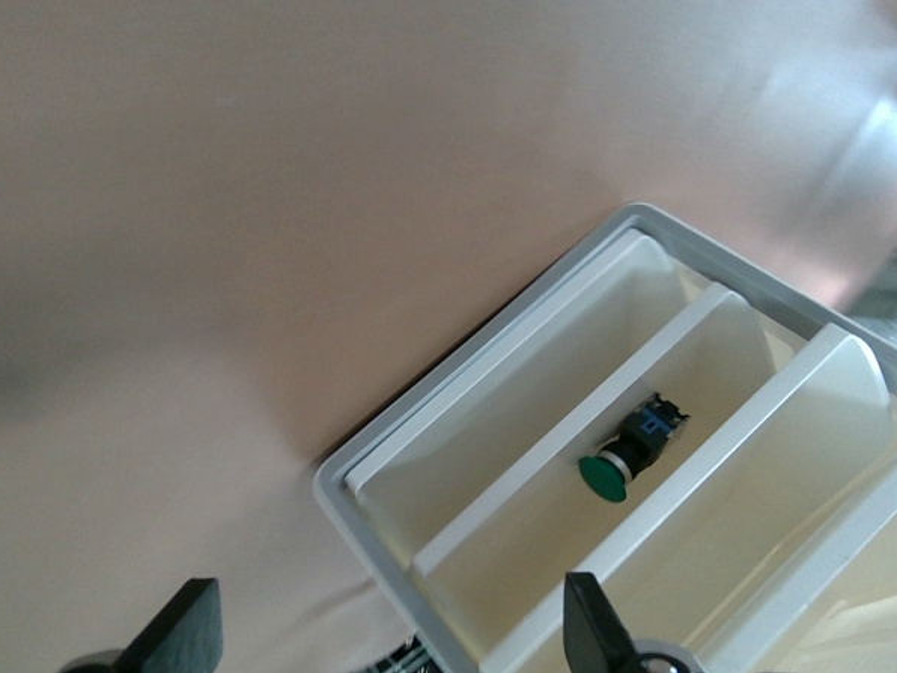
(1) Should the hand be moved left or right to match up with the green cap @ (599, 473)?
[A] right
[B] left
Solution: A
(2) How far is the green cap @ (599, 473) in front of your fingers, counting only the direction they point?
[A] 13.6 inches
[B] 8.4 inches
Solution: B
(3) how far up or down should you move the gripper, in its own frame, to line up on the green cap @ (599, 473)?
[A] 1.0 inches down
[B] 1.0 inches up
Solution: A
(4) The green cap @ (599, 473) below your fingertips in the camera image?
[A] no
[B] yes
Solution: A
